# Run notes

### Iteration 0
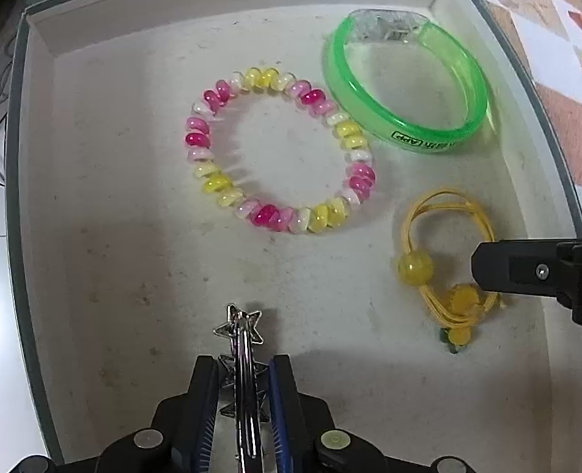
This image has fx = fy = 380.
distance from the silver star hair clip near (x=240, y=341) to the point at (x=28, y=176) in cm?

Estimated: 9.8 cm.

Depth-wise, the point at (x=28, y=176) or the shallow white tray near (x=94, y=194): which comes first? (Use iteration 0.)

The point at (x=28, y=176) sits closer.

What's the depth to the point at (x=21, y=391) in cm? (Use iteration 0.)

Its depth is about 60.0 cm.


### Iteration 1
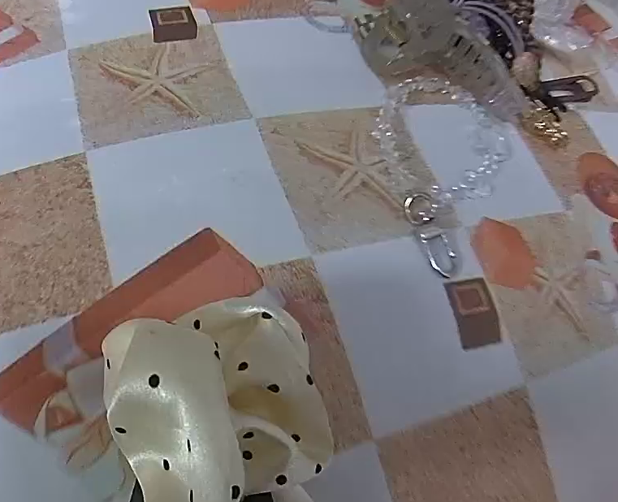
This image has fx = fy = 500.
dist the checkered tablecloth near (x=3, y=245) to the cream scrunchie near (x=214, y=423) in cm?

About 11.1 cm apart.

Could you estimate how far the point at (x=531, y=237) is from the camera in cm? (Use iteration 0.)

The camera is 15.8 cm from the point at (x=531, y=237).

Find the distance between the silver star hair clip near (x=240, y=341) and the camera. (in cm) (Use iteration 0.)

The depth is 12.4 cm.


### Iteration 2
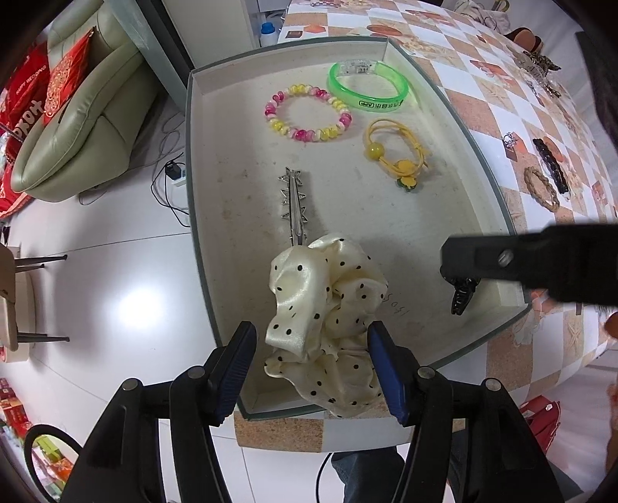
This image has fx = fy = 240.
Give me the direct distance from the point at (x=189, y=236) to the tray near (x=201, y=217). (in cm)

~73.2 cm

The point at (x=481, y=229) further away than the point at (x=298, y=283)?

yep

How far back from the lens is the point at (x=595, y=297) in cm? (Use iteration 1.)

It's about 20.3 cm away.

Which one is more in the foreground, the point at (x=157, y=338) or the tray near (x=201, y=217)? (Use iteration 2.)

It's the tray near (x=201, y=217).

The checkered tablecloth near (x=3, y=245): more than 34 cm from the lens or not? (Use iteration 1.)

nope

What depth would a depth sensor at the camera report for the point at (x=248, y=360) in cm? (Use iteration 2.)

I'd estimate 9.9 cm.

